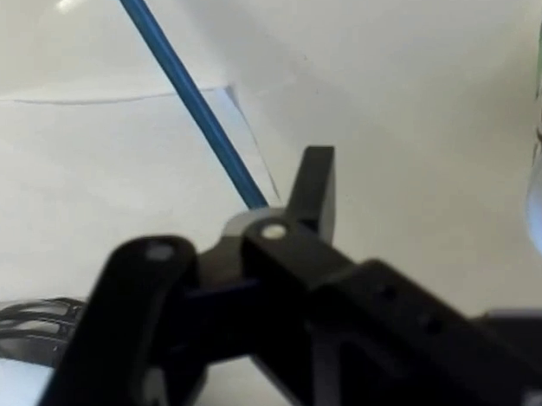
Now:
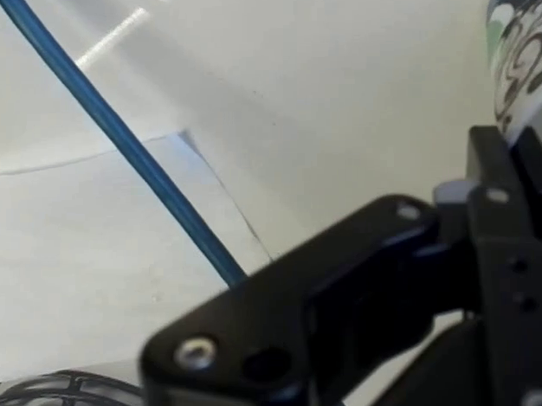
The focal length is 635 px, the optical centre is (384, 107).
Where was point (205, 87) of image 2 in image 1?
[258, 47]
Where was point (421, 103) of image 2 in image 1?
[459, 91]
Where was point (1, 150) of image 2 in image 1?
[48, 79]
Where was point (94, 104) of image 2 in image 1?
[163, 49]
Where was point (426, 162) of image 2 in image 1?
[452, 147]
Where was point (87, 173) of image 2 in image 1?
[127, 112]
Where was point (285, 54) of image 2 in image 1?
[341, 28]
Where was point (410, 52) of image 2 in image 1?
[460, 43]
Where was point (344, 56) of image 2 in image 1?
[396, 37]
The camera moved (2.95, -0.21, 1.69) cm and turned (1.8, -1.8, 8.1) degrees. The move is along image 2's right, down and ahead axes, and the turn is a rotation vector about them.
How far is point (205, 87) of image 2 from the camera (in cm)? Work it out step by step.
In image 1: (258, 47)
Lens distortion: small
Without the rotation = (258, 47) rotated by (-1.8, 1.8, -8.1) degrees = (273, 84)
Parallax in x = 273 - 205 = 68 px
Pixels from centre = 273 - 384 = -111 px
Depth = (focal length * move right - pixels from centre * move ahead) / parallax = (635 * 2.95 - (-111) * 1.69) / 68 = (1873.25 - (-187.59)) / 68 = 2060.84 / 68 = 30.3 cm
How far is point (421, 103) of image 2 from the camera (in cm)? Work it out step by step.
In image 1: (459, 91)
Lens distortion: small
Without the rotation = (459, 91) rotated by (-1.8, 1.8, -8.1) degrees = (478, 99)
Parallax in x = 478 - 421 = 57 px
Pixels from centre = 478 - 384 = 94 px
Depth = (focal length * move right - pixels from centre * move ahead) / parallax = (635 * 2.95 - 94 * 1.69) / 57 = (1873.25 - 158.86) / 57 = 1714.39 / 57 = 30.1 cm
